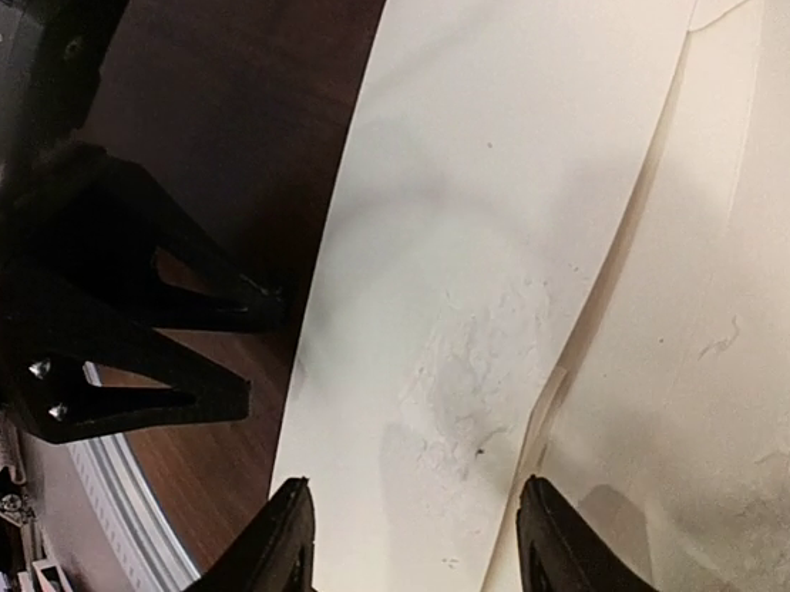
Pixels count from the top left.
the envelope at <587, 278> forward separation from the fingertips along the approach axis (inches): 1.2
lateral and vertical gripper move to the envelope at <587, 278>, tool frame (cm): right by 3.9, up by 3.8
